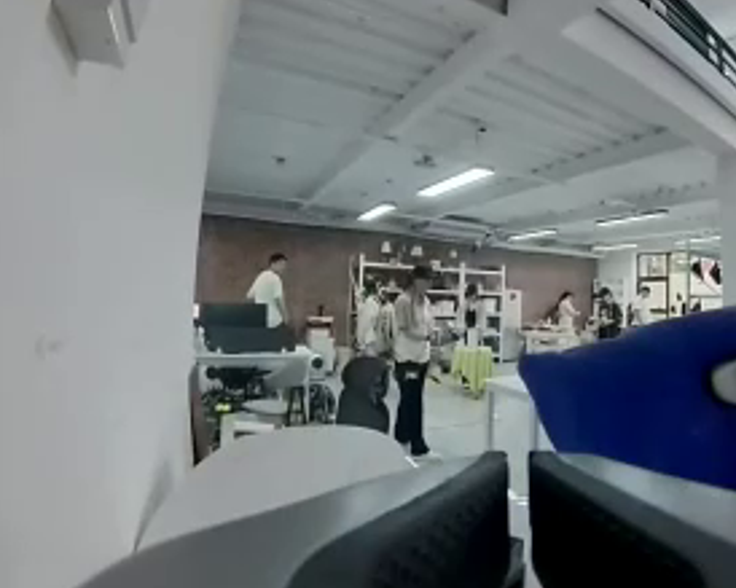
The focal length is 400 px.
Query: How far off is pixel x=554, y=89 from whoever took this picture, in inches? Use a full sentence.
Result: Pixel x=554, y=89 appears at a camera distance of 91.2 in.
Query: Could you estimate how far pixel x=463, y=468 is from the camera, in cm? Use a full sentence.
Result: The camera is separated from pixel x=463, y=468 by 9.7 cm.
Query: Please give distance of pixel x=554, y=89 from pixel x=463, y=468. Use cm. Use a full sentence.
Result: The real-world distance between pixel x=554, y=89 and pixel x=463, y=468 is approximately 289.0 cm.
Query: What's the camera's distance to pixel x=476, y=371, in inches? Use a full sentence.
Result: The depth of pixel x=476, y=371 is 178.1 in.
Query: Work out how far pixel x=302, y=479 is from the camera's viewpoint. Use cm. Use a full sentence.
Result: The estimated depth of pixel x=302, y=479 from the camera is 80.7 cm.
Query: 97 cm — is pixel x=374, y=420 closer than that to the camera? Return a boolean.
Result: False
